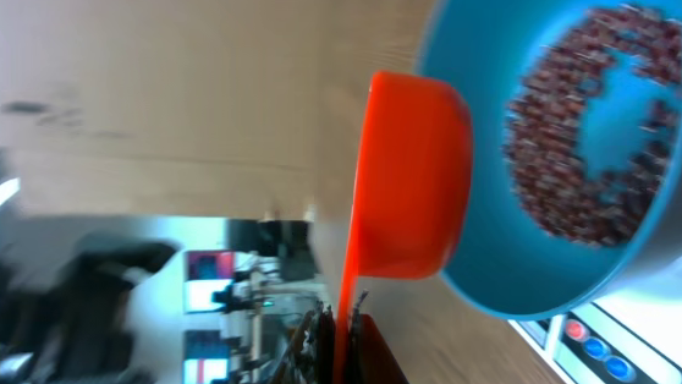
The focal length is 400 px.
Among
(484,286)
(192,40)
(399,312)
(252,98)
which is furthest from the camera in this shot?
(252,98)

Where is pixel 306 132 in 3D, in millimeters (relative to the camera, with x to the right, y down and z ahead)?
(-85, -146, 978)

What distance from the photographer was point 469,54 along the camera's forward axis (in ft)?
0.751

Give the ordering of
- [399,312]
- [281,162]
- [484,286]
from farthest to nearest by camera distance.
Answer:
[281,162]
[399,312]
[484,286]

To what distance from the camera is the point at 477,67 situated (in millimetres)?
234

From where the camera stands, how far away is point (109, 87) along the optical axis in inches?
31.64

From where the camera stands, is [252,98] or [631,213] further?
[252,98]

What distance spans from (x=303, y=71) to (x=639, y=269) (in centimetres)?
86.4

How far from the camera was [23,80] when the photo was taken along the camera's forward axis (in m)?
0.753

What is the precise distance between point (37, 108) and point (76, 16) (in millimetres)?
197

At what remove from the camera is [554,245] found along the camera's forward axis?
0.660ft

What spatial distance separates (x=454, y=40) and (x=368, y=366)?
206mm

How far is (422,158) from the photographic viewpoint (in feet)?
0.299

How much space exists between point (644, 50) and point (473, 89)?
90mm

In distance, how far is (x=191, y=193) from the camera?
963mm

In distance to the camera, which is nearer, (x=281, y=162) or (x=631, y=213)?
(x=631, y=213)

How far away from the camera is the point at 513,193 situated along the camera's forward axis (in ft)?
0.755

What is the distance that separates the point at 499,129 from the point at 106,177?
888mm

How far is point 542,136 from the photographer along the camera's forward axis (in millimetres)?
218

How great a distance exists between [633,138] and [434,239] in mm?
137

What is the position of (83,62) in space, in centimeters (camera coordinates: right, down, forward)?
(-49.8, -25.0, 77.2)

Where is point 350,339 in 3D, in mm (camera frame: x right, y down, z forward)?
(2, 30, 80)

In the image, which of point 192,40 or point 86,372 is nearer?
point 86,372
